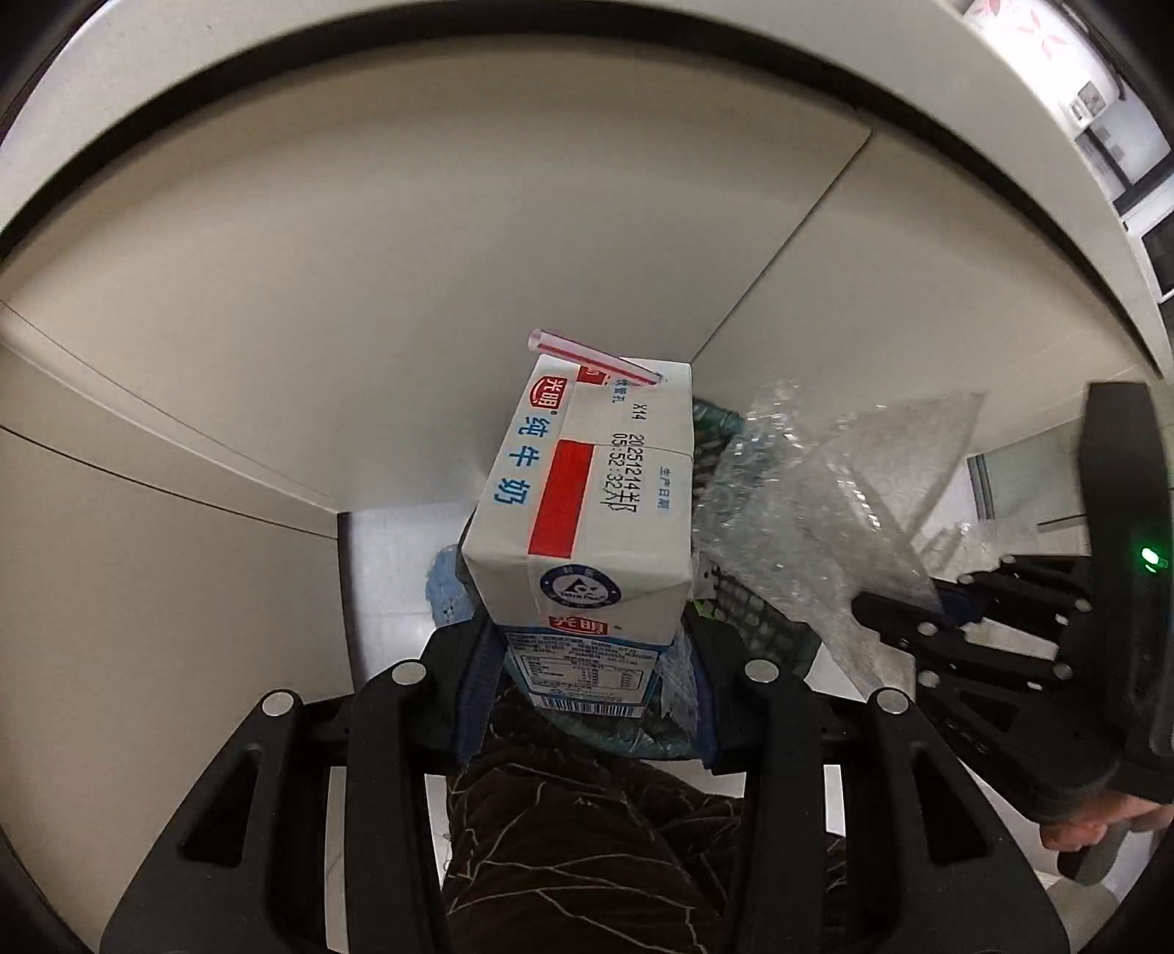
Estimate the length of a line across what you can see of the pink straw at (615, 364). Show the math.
Real span ≈ 3.2 cm
Edges: (529, 337), (662, 379)
Span in the image = sqrt((662 - 529)^2 + (379 - 337)^2) = 139 px
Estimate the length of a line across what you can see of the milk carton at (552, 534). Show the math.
Real span ≈ 3.9 cm
Edges: (469, 530), (689, 541)
Span in the image = sqrt((689 - 469)^2 + (541 - 530)^2) = 220 px
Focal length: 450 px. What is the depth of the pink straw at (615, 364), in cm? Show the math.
Distance = focal length * real span / span in the image = 450 * 3.2 / 139 = 10.4 cm
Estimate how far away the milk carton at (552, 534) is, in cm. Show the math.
Distance = focal length * real span / span in the image = 450 * 3.9 / 220 = 8.0 cm
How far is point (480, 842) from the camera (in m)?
0.254
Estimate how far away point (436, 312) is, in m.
0.200
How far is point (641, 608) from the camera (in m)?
0.082
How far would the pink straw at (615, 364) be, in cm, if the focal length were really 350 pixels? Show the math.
Distance = focal length * real span / span in the image = 350 * 3.2 / 139 = 8.1 cm
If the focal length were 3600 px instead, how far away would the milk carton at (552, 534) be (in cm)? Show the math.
Distance = focal length * real span / span in the image = 3600 * 3.9 / 220 = 63.8 cm
